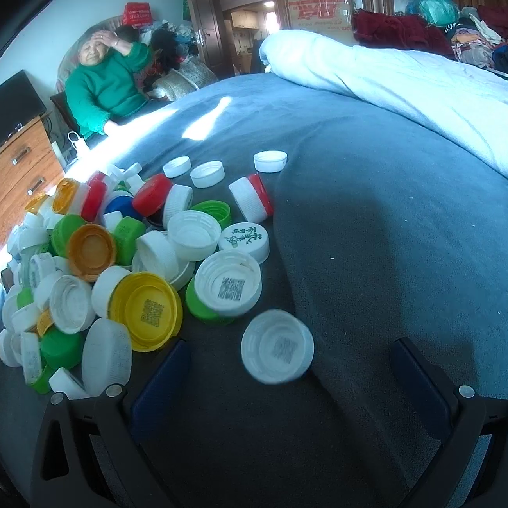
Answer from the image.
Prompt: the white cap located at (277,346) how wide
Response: 3.0 centimetres or so.

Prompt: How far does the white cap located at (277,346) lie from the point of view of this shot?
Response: Somewhere near 9.0 centimetres.

